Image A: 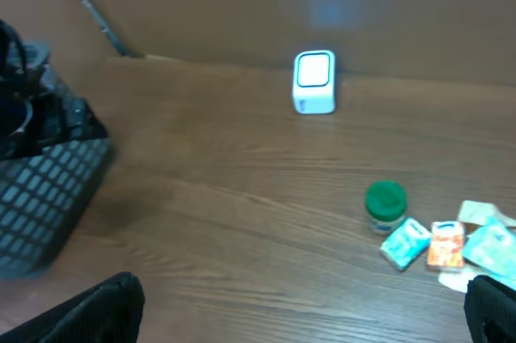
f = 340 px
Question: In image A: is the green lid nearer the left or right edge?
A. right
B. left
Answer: A

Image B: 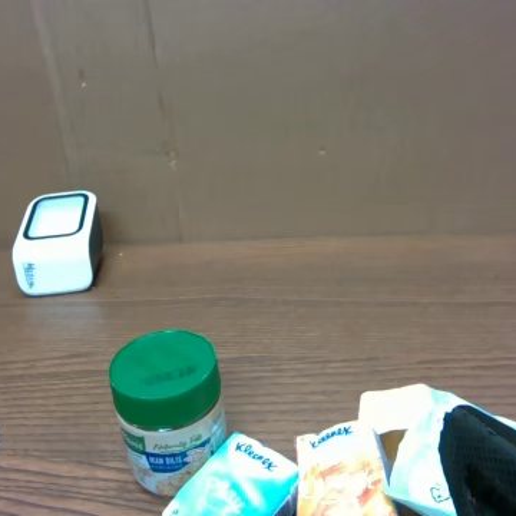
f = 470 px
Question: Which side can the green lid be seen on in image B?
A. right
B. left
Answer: B

